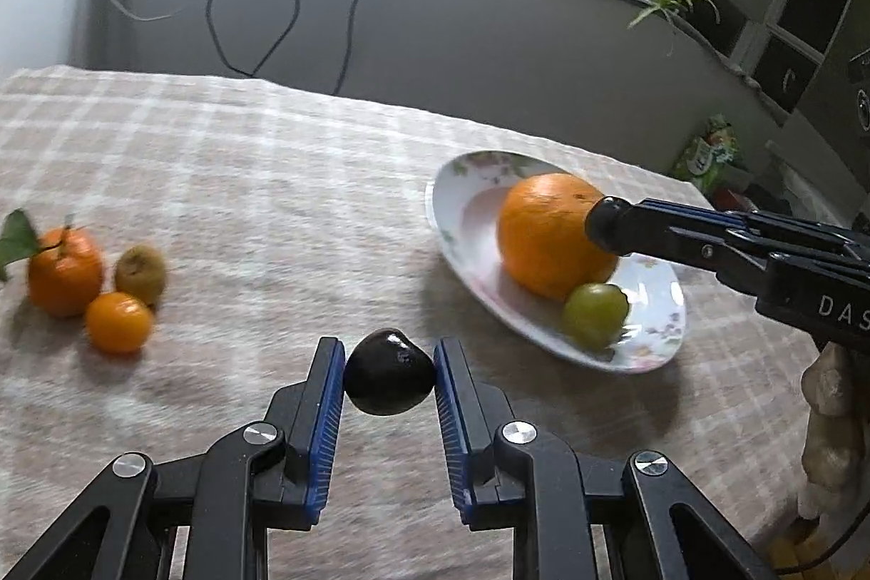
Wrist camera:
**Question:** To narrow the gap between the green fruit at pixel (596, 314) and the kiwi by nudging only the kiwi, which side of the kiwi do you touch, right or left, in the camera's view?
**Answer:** Left.

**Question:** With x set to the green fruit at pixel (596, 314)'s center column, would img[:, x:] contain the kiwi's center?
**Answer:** No.

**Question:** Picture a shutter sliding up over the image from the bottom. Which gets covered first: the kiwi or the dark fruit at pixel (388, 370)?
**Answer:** The dark fruit.

